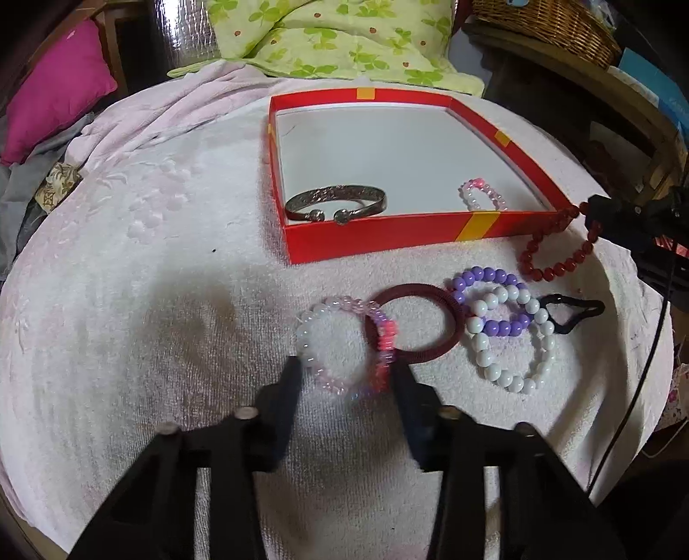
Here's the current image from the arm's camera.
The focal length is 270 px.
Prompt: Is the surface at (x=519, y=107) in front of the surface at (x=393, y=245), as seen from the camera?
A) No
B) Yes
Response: A

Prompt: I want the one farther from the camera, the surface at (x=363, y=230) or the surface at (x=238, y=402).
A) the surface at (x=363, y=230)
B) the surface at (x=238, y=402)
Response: A

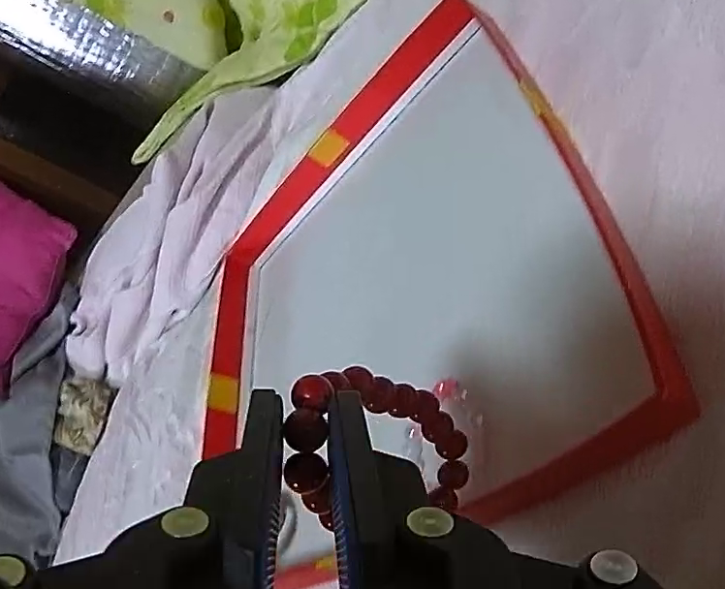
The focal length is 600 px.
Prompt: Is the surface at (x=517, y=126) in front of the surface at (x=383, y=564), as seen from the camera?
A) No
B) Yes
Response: A

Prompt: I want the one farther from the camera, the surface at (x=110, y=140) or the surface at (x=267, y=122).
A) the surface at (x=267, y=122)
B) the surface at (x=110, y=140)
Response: B

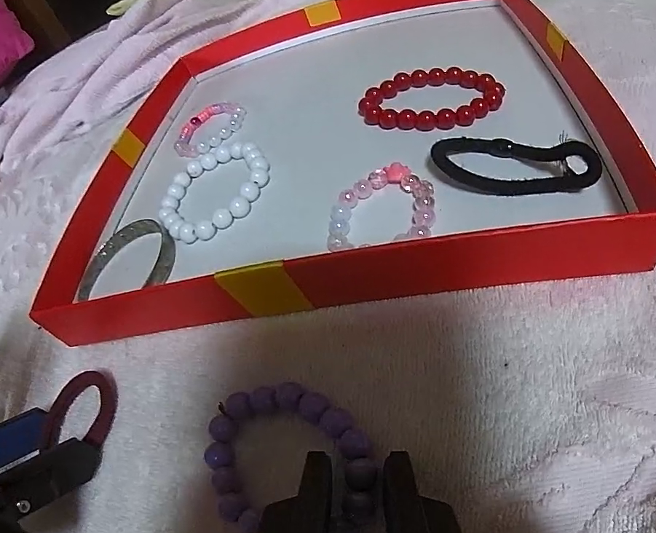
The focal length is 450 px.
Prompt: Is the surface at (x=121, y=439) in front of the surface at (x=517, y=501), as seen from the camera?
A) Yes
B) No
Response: B

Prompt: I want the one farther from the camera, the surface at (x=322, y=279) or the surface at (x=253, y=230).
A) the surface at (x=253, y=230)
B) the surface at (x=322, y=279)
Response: A

